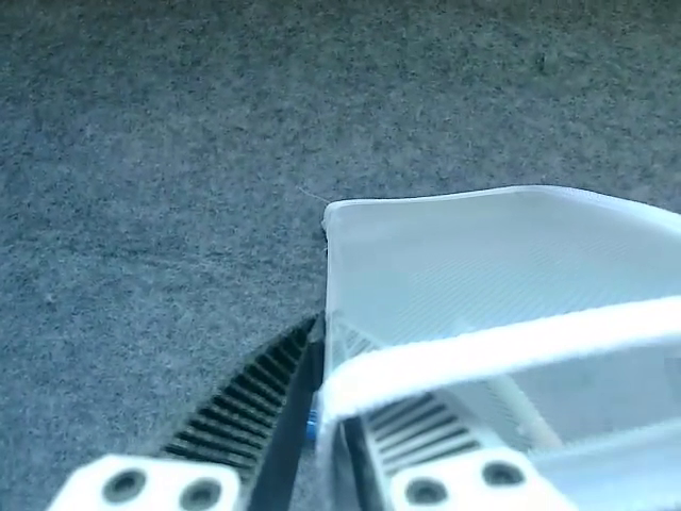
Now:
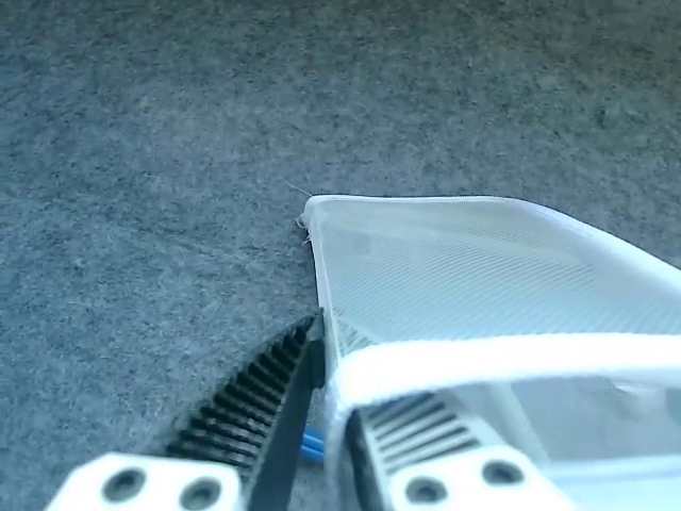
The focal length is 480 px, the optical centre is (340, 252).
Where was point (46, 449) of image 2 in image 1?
[47, 483]
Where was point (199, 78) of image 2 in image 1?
[139, 97]
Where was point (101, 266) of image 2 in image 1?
[72, 298]
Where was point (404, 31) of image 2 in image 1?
[335, 14]
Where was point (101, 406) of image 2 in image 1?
[94, 432]
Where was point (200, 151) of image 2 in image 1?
[151, 169]
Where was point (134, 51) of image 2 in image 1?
[71, 82]
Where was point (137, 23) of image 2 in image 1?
[71, 55]
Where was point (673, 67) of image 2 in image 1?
[606, 2]
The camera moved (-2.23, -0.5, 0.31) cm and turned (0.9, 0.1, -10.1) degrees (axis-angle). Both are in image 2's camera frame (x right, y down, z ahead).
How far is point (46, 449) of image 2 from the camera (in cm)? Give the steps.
In image 1: (47, 483)
Lens distortion: small
Corrected for the turn = (47, 483) rotated by (-0.9, -0.1, 10.1) degrees = (7, 437)
Shift in x = 7 - 46 = -39 px
Pixels from centre = 7 - 340 = -333 px
Depth = (focal length · move right - pixels from centre · move ahead) / shift = (480 · (-2.23) - (-333) · 0.31) / (-39) = (-1070.4 - (-103.23)) / (-39) = -967.17 / (-39) = 24.8 cm
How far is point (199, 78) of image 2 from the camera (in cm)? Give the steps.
In image 1: (139, 97)
Lens distortion: small
Corrected for the turn = (139, 97) rotated by (-0.9, -0.1, 10.1) degrees = (169, 72)
Shift in x = 169 - 199 = -30 px
Pixels from centre = 169 - 340 = -171 px
Depth = (focal length · move right - pixels from centre · move ahead) / shift = (480 · (-2.23) - (-171) · 0.31) / (-30) = (-1070.4 - (-53.01)) / (-30) = -1017.39 / (-30) = 33.9 cm
